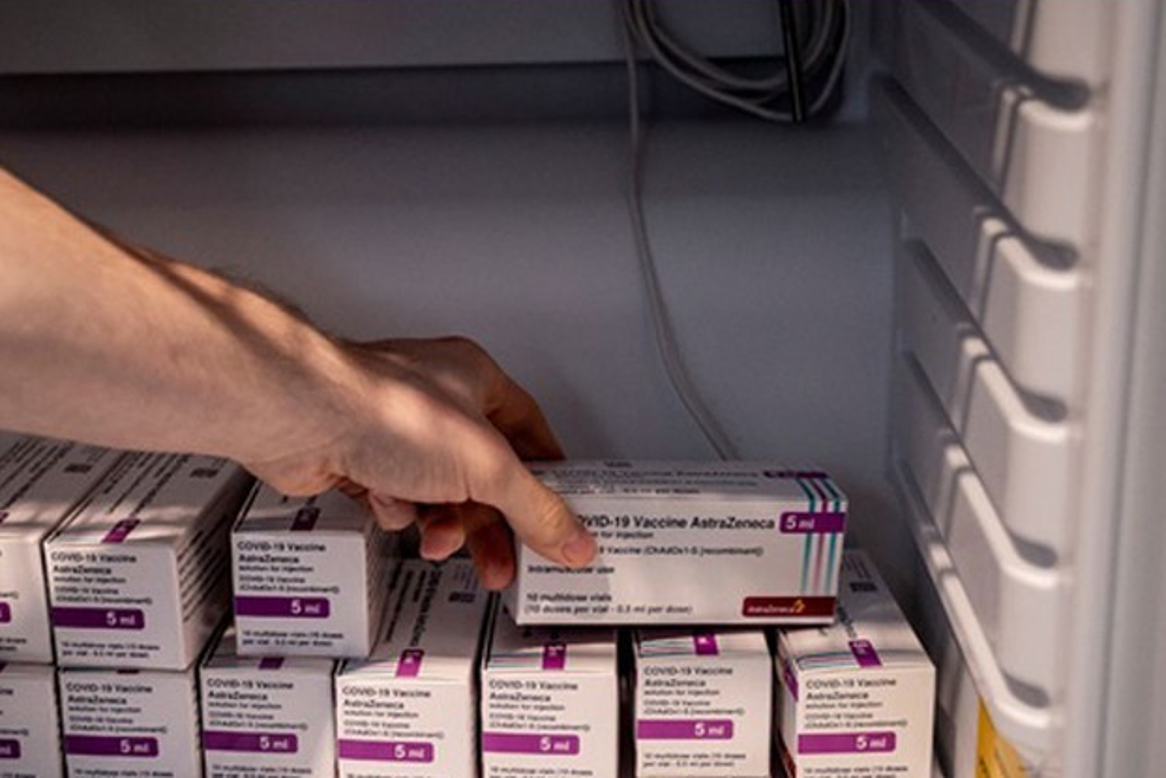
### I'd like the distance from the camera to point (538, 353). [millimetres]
Roughly 1405 millimetres

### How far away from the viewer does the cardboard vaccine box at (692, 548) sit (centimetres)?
Roughly 128.3 centimetres

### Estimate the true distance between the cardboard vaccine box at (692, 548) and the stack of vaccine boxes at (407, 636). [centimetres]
Roughly 12.0 centimetres

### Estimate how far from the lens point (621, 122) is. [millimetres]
Roughly 1395 millimetres

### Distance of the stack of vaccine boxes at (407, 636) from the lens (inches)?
Roughly 52.1 inches

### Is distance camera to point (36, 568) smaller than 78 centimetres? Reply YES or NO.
NO

